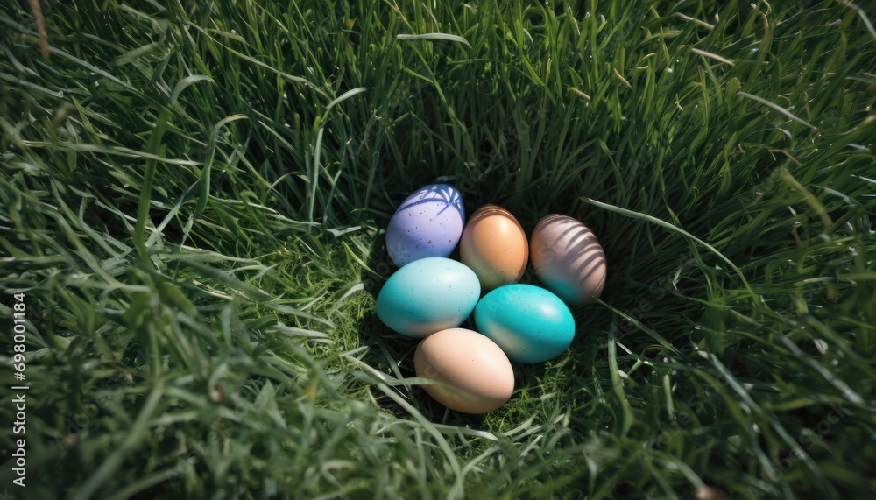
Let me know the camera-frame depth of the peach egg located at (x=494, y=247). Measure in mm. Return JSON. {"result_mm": 311}
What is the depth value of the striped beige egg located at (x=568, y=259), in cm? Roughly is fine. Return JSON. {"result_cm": 30}
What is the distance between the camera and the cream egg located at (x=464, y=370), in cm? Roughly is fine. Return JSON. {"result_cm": 28}
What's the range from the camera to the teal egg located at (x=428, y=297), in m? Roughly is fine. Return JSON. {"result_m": 0.29}
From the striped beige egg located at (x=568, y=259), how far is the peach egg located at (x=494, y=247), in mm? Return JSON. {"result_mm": 41}
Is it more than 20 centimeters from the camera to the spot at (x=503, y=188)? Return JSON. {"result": true}
